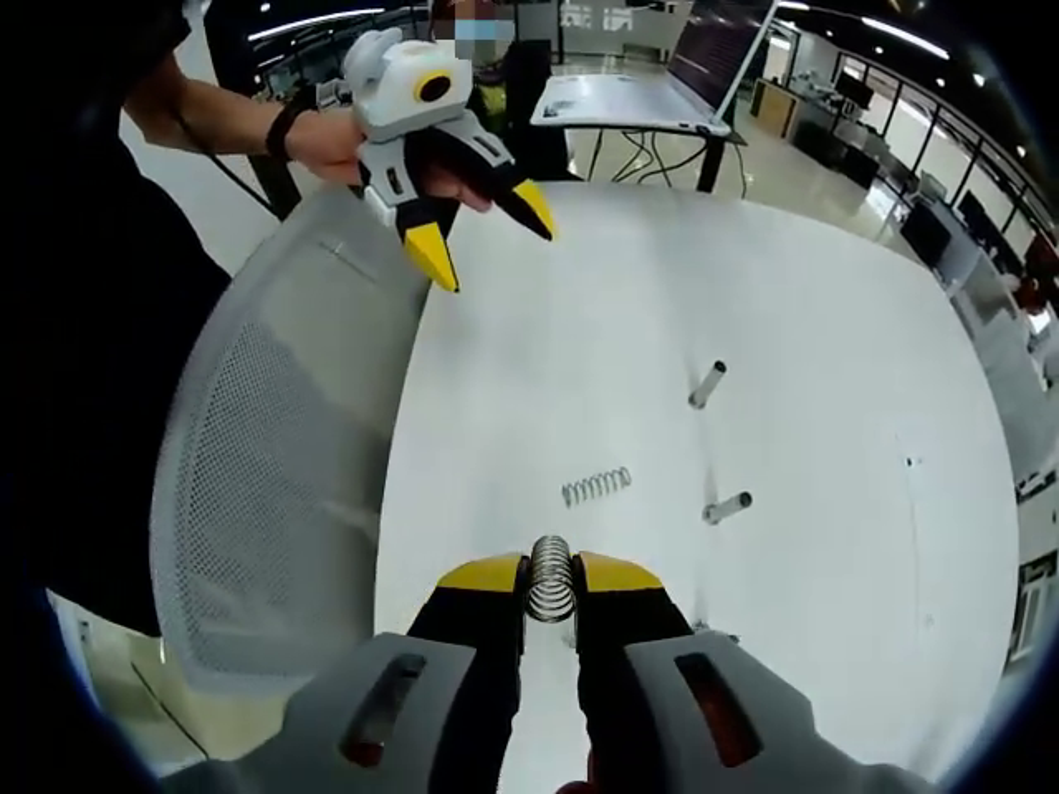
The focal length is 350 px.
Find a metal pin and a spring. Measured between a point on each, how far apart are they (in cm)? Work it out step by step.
Metal pin: pixel (700, 396), depth ≈ 28.1 cm
Spring: pixel (604, 483), depth ≈ 26.9 cm
Gap across the image ≈ 11.2 cm
Depth gap = 28.1 − 26.9 = 1.2 cm
Total distance = √(gap across the image² + depth gap²) = √(11.2² + 1.2²) = 11.3 cm
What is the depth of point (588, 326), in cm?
34.2
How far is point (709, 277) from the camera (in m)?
0.38
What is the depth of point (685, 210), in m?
0.45
